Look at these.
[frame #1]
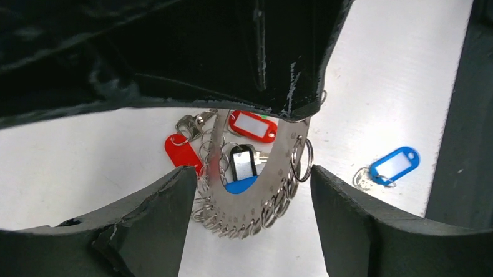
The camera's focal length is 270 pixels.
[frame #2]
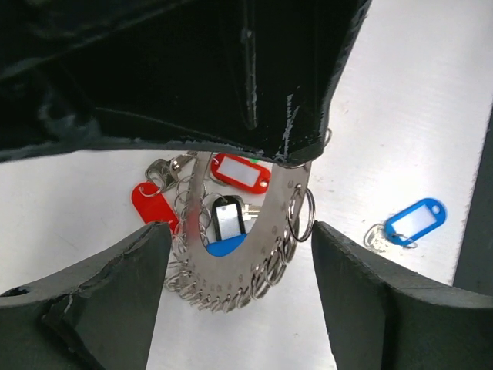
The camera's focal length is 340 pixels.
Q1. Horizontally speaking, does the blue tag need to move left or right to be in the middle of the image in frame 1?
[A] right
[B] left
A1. B

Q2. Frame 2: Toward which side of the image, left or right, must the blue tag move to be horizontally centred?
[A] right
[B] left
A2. B

